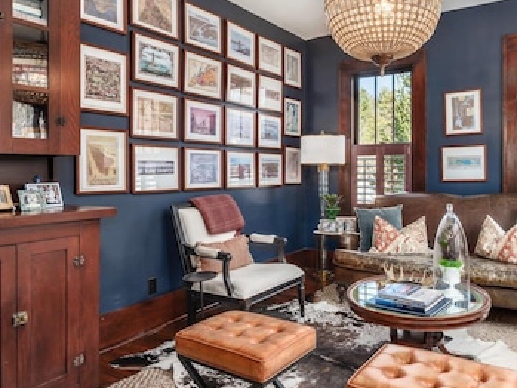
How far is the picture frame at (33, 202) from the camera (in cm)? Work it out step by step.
Edges: (18, 204), (46, 204)
True span ≈ 15.3 cm
Span in the image = 46 − 18 = 28 px
Focal length ≈ 420 px
Depth = focal length × true span / span in the image = 420 × 15.3 / 28 = 229.5 cm
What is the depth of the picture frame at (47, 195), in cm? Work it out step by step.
Edges: (24, 187), (61, 187)
True span ≈ 21.5 cm
Span in the image = 61 − 24 = 37 px
Depth = focal length × true span / span in the image = 420 × 21.5 / 37 = 244.1 cm
